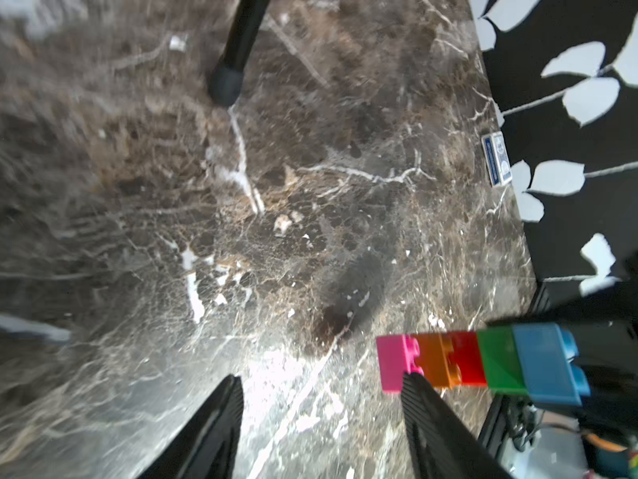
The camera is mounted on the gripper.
Guess how far the point at x=507, y=177 is from the lens. Give it in centimetres. Just the number.
51.2

What's the camera-distance offset of the point at x=306, y=338 beyond the point at x=9, y=392? Give it in centimetres. Just the number.
9.3

how far between the point at x=194, y=306 and the point at x=507, y=177
Give it in centimetres. Just the number.
58.0

Check: the point at x=195, y=125 nearer than 30 centimetres to camera?
Yes

How far is the point at x=568, y=392 from me, looking through this camera? Give it in centimetres. Just the number.
12.8

How far is the point at x=195, y=125 away from the point at x=164, y=132? Give it in centimetres. Just the number.
1.8

